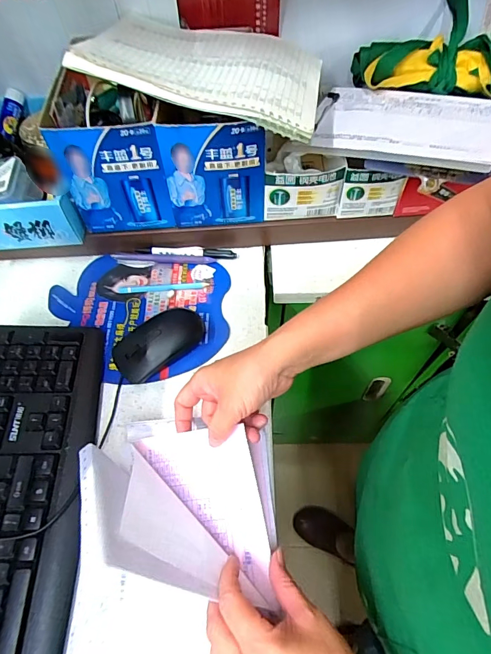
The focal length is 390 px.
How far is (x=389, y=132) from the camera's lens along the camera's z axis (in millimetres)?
457

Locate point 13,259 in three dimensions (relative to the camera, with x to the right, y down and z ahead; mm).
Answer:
(-333, -98, 566)

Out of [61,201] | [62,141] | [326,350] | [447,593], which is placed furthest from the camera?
[61,201]

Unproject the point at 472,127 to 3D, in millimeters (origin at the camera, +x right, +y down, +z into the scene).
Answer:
(254, -223, 440)

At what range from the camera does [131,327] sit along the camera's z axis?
0.498 meters

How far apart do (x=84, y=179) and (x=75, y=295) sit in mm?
153

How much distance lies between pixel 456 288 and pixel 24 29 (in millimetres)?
620

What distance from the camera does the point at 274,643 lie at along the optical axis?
0.256 metres

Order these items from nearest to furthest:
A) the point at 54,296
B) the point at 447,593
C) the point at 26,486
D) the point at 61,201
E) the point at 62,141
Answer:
the point at 447,593
the point at 26,486
the point at 62,141
the point at 61,201
the point at 54,296

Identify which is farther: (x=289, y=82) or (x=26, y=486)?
(x=289, y=82)

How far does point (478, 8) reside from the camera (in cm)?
51.5

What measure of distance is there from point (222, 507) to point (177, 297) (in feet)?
0.878

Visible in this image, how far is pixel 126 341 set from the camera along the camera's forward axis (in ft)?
1.522

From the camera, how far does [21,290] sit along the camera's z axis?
54.2cm

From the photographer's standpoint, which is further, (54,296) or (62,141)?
(54,296)

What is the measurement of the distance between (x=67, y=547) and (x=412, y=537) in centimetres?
29.7

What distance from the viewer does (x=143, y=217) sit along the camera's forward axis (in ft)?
1.695

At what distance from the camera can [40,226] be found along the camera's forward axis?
48.7cm

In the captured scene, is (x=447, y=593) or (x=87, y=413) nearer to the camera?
(x=447, y=593)

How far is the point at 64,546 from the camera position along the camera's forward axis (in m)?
0.359

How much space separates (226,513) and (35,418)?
0.221 m

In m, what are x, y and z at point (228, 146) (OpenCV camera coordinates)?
(-0.018, -0.198, 0.430)

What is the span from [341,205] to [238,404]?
319mm
